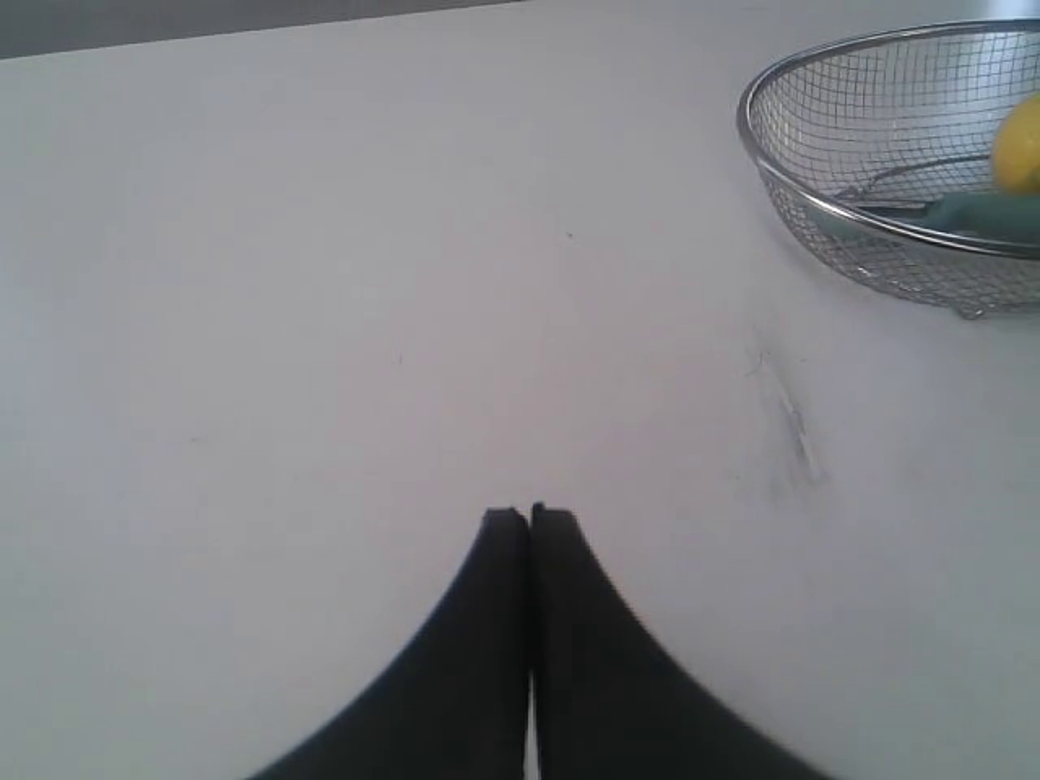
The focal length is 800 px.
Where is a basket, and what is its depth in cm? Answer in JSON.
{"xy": [886, 117], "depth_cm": 44.0}
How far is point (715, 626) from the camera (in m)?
0.246
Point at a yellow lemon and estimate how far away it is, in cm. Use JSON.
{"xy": [1016, 150], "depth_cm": 38.3}
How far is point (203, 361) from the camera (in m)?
0.342
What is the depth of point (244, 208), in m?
0.439
